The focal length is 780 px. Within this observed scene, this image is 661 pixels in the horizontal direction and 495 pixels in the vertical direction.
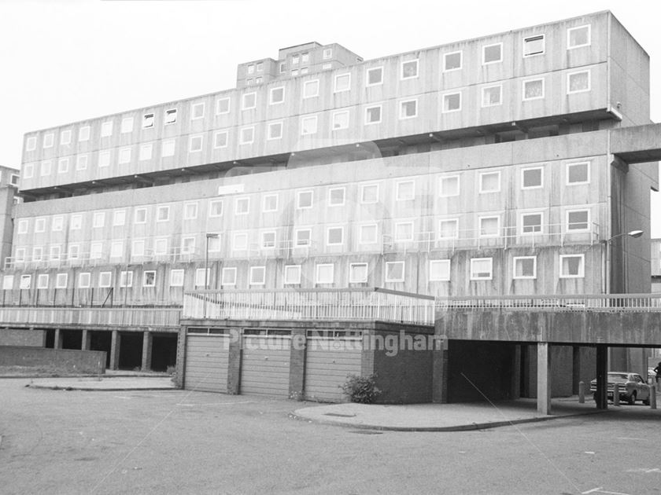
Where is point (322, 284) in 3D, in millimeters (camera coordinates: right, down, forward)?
(-500, 2216, 47161)

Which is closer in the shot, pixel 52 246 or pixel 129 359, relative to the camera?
pixel 129 359

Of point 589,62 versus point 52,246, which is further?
point 52,246

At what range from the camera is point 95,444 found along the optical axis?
14.4m

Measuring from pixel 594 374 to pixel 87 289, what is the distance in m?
36.5

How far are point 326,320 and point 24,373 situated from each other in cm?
1533

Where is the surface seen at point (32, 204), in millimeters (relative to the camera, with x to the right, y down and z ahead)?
(-25027, -3603, 65617)

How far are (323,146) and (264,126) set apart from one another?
5682 mm

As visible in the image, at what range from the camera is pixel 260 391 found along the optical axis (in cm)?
2896

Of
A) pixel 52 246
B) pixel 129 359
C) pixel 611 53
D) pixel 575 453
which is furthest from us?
pixel 52 246

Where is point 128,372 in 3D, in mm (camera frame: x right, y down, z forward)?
(-11015, 6808, 42579)

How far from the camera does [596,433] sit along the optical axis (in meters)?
20.6

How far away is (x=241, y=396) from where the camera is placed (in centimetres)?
2866

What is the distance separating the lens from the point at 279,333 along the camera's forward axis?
28.7 m

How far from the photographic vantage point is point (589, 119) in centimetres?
4271

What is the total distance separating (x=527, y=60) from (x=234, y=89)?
22.4 m

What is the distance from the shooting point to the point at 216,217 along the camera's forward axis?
175 ft

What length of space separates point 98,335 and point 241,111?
18431mm

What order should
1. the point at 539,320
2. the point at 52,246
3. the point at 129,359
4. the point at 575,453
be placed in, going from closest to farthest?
the point at 575,453 < the point at 539,320 < the point at 129,359 < the point at 52,246

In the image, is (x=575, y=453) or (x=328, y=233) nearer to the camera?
(x=575, y=453)

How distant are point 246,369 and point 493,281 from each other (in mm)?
17164

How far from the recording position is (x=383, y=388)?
26.2 m

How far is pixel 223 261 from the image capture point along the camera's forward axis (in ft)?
172
